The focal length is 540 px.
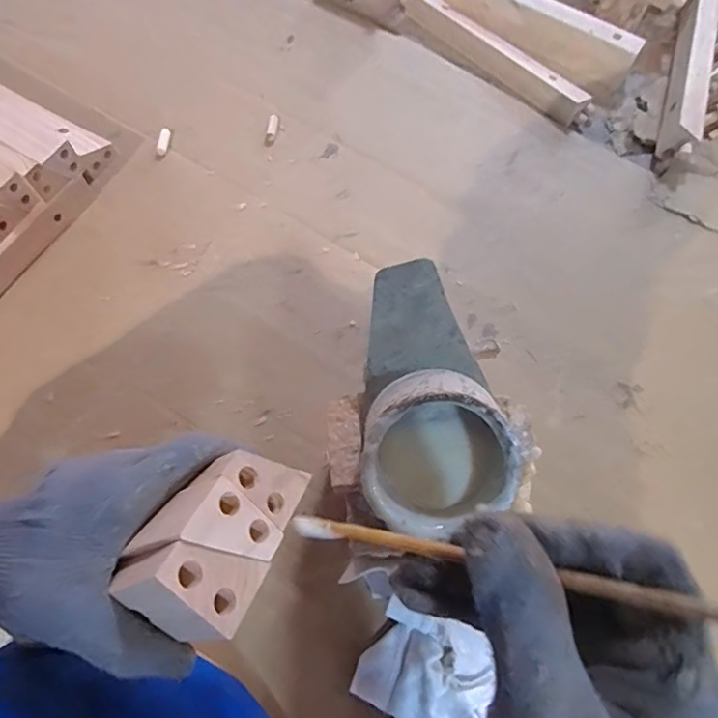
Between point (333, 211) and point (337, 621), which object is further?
point (333, 211)

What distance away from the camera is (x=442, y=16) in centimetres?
64.7

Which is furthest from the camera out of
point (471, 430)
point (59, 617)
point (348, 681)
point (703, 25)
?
point (703, 25)

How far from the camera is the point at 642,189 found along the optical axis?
57.9 centimetres

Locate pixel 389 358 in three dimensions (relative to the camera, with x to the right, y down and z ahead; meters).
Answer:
(0.018, 0.000, 0.323)

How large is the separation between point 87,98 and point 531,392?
0.57 metres

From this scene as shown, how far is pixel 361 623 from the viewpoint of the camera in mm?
420

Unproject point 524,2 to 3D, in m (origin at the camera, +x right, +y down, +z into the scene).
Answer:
(0.186, -0.403, 0.620)

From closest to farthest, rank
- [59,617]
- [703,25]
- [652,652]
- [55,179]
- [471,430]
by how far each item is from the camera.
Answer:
[652,652]
[59,617]
[471,430]
[55,179]
[703,25]

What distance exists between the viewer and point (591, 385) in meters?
0.51

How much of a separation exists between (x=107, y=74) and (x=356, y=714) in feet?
2.25

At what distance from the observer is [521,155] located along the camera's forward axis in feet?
1.95

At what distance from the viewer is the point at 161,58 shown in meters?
0.62

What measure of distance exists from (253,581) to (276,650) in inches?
9.49

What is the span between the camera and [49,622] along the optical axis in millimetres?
213

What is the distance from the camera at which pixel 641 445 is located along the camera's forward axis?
485 mm

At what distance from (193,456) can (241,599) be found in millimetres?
68

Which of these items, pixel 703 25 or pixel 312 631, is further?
pixel 703 25

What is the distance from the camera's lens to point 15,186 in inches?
18.96

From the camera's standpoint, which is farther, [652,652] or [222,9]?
[222,9]

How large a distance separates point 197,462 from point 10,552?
3.31 inches

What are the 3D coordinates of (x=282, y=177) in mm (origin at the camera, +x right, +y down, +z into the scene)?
(-83, -195, 578)

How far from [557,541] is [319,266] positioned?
42.1 centimetres
